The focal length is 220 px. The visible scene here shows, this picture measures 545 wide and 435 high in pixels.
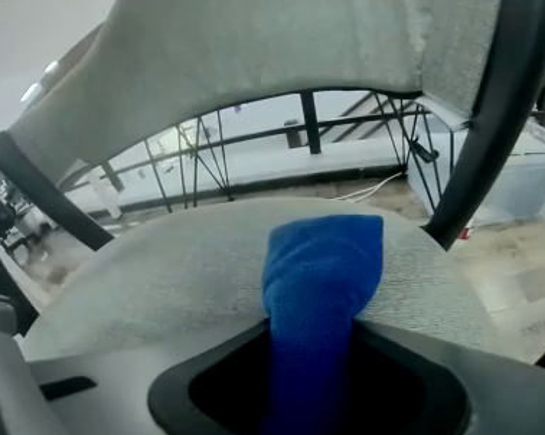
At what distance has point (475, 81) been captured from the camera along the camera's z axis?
8.4 centimetres

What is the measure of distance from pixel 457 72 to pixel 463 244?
2.317 ft

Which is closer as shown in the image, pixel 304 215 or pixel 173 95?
pixel 304 215

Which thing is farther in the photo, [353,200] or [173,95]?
[353,200]

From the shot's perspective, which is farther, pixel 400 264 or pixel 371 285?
pixel 400 264

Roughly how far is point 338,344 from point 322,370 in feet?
0.04

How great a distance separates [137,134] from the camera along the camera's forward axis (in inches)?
11.21

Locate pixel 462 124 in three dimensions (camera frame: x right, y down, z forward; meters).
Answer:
(0.125, -0.064, 0.106)

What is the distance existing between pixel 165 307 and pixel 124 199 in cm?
156.0

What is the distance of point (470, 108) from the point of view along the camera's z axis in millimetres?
95

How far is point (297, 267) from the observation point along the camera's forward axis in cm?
10.1

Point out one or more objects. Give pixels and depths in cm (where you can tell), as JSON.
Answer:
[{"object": "blue cloth", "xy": [319, 280], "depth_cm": 9.4}, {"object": "grey backrest", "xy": [278, 5]}]

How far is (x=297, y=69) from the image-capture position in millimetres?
217

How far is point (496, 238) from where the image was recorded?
0.51m

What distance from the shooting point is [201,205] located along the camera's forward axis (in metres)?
1.19

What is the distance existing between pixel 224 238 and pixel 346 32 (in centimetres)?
22.6

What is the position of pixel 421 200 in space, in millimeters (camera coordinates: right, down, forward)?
(593, -66, 748)

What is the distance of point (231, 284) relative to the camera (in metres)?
0.15
